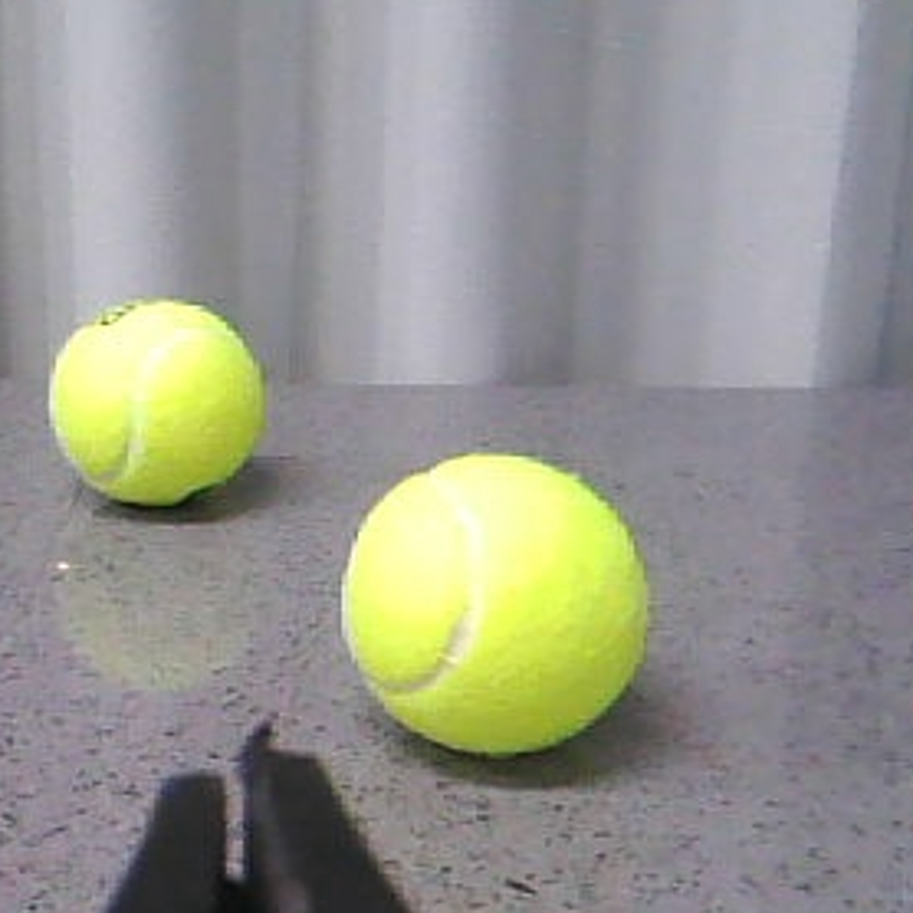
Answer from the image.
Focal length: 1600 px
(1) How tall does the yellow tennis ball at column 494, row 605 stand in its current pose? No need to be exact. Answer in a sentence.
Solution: The yellow tennis ball at column 494, row 605 rises 6 cm from the table.
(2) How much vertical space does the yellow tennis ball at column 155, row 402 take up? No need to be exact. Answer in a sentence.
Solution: The yellow tennis ball at column 155, row 402 stands 6 cm high.
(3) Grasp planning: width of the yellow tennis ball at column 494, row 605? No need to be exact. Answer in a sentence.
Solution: From the image, the width of the yellow tennis ball at column 494, row 605 is estimated at 6 cm.
